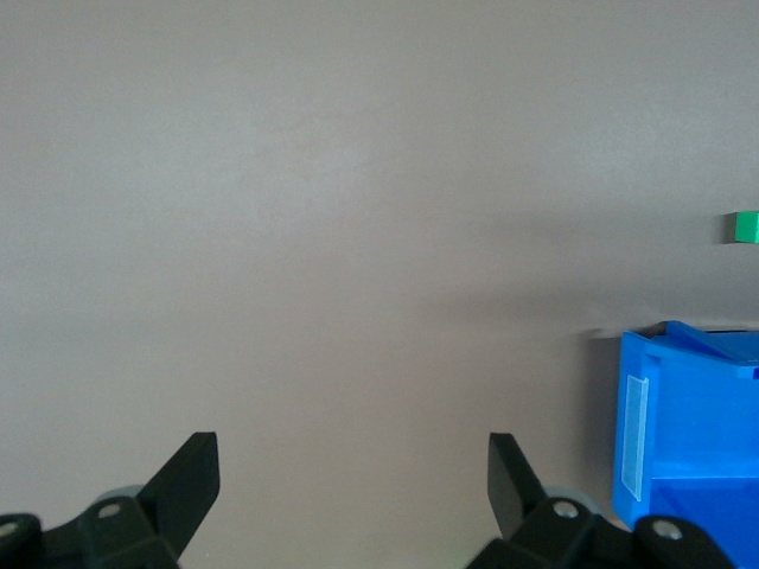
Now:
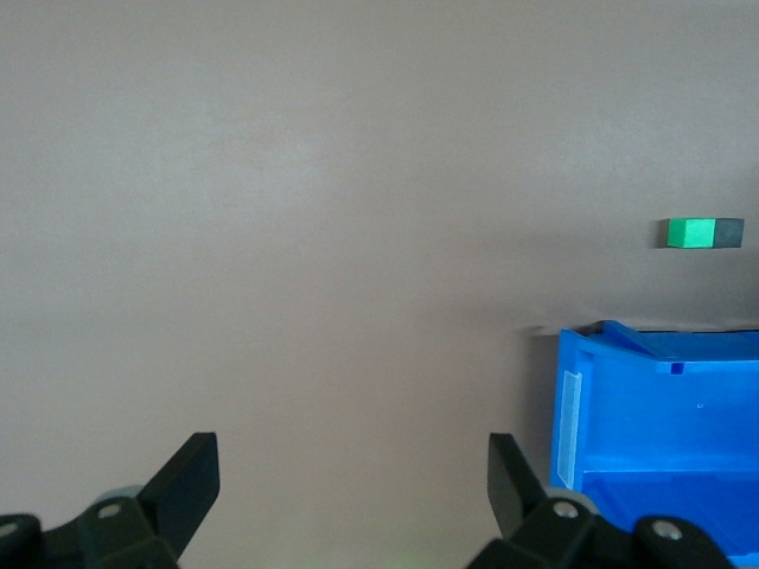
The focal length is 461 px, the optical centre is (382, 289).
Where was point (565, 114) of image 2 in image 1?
[621, 107]
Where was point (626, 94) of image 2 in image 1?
[688, 82]
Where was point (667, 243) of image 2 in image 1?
[734, 238]
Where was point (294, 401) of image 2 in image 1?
[346, 410]
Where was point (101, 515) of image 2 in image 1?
on the gripper
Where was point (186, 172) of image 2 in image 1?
[233, 184]
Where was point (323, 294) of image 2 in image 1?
[373, 302]
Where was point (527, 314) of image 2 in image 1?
[584, 317]
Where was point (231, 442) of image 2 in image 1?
[284, 453]
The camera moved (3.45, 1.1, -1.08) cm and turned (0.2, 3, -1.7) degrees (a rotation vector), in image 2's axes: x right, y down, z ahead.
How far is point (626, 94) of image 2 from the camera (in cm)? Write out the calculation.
Match in image 1: (688, 82)
Lens distortion: small
Corrected for the turn = (688, 82) rotated by (-0.2, -3, 1.7) degrees = (660, 99)
Parallax in x = 660 - 626 = 34 px
Pixels from centre = 660 - 382 = 278 px
Depth = (focal length · move right - pixels from centre · move ahead) / parallax = (461 · 3.45 - 278 · (-1.08)) / 34 = (1590.45 - (-300.24)) / 34 = 1890.69 / 34 = 55.6 cm
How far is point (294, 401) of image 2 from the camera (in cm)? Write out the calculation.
Match in image 1: (346, 410)
Lens distortion: small
Corrected for the turn = (346, 410) rotated by (-0.2, -3, 1.7) degrees = (318, 411)
Parallax in x = 318 - 294 = 24 px
Pixels from centre = 318 - 382 = -64 px
Depth = (focal length · move right - pixels from centre · move ahead) / parallax = (461 · 3.45 - (-64) · (-1.08)) / 24 = (1590.45 - 69.12) / 24 = 1521.33 / 24 = 63.4 cm
